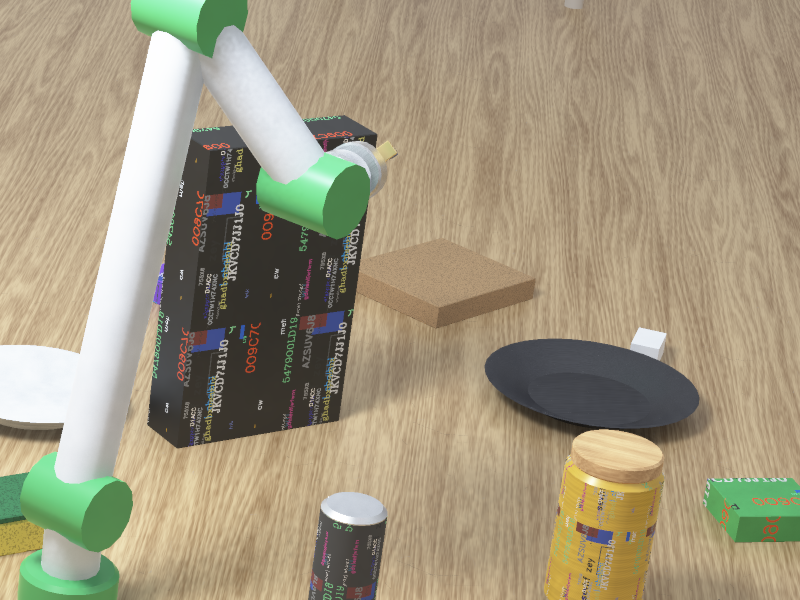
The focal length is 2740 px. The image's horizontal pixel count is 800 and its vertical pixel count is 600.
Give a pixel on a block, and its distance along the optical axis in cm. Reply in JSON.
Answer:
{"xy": [649, 343], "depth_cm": 285.4}

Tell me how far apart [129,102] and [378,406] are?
908 mm

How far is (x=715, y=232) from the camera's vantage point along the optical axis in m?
3.279

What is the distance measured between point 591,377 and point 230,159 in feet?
1.789

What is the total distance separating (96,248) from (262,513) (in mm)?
629

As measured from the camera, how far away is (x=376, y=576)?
2.166 m

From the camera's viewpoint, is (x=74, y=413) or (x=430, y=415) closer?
(x=74, y=413)

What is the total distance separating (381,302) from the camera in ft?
9.584

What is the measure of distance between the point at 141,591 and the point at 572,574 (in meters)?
0.360

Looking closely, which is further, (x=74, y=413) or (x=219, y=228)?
(x=219, y=228)

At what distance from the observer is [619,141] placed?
3.562 m

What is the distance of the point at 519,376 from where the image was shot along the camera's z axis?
108.87 inches

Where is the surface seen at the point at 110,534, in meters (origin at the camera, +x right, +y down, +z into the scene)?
(-0.230, 0.187, 2.180)

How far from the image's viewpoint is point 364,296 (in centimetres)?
293.6

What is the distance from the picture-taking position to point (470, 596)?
232.7 centimetres

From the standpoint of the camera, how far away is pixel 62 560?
85.81 inches

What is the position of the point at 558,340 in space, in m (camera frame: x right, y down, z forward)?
(0.164, 0.042, 2.835)

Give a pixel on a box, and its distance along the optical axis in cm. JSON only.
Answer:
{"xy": [441, 282], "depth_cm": 293.4}

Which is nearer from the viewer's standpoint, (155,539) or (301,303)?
(155,539)
